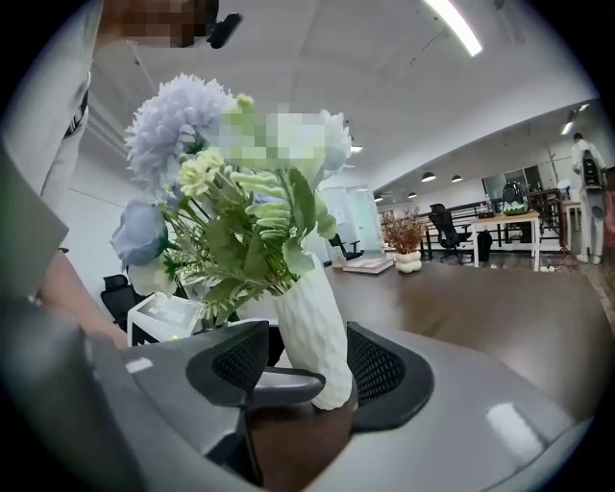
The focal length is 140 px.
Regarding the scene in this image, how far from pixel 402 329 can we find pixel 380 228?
4644 millimetres

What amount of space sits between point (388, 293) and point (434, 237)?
13.019 feet

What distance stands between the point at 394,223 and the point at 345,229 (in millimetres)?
3595

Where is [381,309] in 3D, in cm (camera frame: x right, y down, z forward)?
(19.1, 15.7, 34.3)

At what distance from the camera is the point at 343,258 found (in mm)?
907

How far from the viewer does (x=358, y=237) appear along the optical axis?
4286 millimetres

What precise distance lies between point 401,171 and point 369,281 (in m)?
3.96

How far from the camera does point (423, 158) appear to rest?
2.42 meters

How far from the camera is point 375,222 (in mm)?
4345

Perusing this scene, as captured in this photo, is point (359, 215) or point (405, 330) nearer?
point (405, 330)

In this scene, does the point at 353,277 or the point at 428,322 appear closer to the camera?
the point at 428,322

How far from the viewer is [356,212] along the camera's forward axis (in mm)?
4220

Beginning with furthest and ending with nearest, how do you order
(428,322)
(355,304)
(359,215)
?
(359,215), (355,304), (428,322)

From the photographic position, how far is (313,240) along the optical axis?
3.72 meters

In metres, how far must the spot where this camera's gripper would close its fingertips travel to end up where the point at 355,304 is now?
0.36

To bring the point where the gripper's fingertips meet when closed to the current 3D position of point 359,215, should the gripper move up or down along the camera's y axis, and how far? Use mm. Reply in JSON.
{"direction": "up", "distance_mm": 1115}

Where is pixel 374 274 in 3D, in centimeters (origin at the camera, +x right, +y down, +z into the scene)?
(30.2, 11.0, 62.6)

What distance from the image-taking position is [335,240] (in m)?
2.87

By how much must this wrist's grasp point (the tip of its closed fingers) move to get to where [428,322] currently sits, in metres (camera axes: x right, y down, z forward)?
(0.257, 0.098, 0.127)

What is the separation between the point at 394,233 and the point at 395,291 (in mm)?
237

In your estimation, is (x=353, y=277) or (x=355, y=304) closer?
(x=355, y=304)

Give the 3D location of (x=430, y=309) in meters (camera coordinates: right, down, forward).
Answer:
(0.287, 0.140, 0.269)

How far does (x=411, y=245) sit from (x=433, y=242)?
12.214ft

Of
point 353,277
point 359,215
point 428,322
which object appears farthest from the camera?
point 359,215

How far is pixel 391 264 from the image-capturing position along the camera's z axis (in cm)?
67.9

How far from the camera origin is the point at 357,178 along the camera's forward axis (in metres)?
4.20
